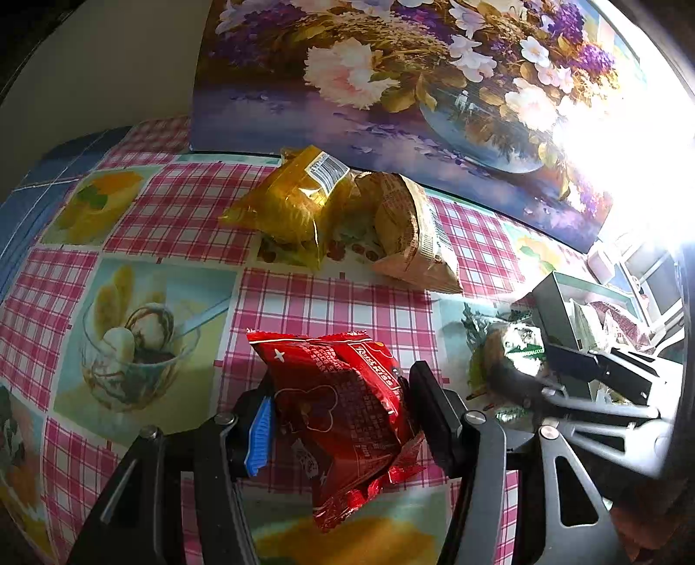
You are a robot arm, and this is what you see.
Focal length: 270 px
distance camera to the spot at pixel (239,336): 5.3 inches
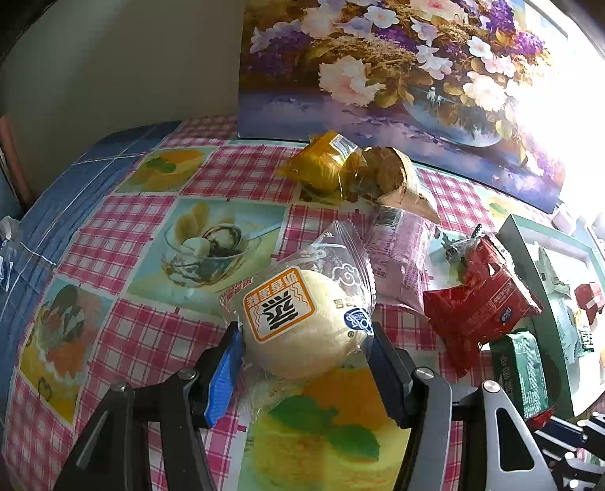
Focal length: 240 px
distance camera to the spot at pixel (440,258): 7.7 inches
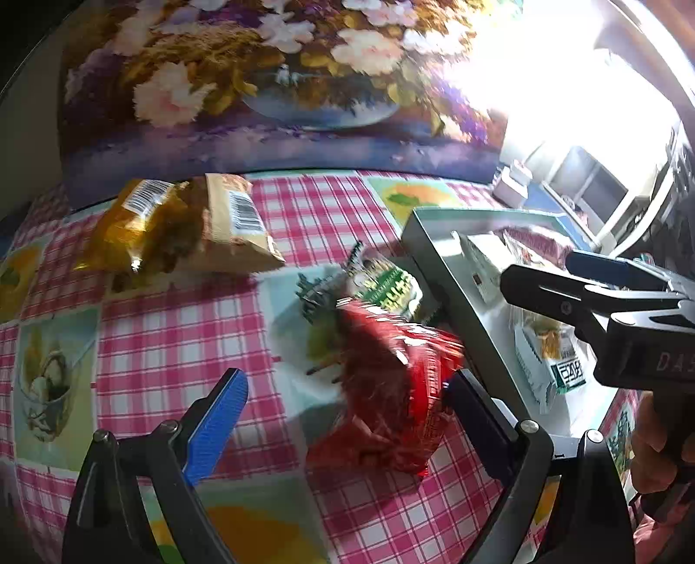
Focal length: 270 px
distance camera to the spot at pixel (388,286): 6.5 inches
